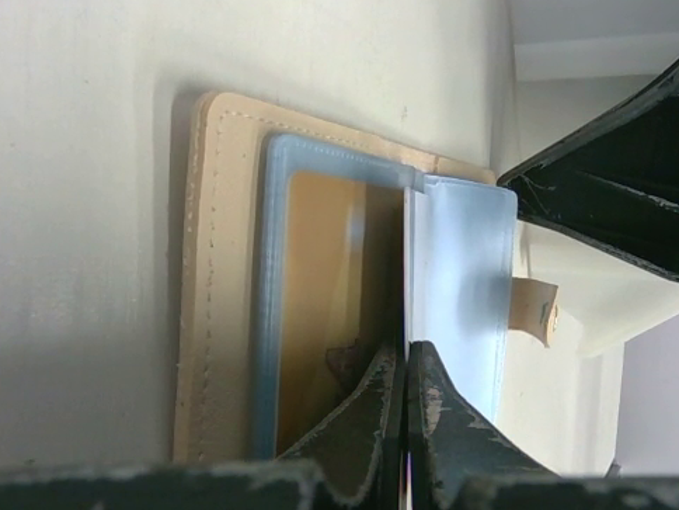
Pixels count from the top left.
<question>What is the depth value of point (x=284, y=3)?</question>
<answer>~124 millimeters.</answer>
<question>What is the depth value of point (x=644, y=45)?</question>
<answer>~210 millimeters.</answer>
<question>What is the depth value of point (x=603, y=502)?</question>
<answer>~30 millimeters.</answer>
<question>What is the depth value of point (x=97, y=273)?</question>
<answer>~92 millimeters.</answer>
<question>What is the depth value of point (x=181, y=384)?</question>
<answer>~105 millimeters.</answer>
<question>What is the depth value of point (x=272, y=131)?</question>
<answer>~118 millimeters.</answer>
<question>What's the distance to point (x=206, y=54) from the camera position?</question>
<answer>~108 millimeters.</answer>
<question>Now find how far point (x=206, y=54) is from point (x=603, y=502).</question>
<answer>~98 millimeters.</answer>
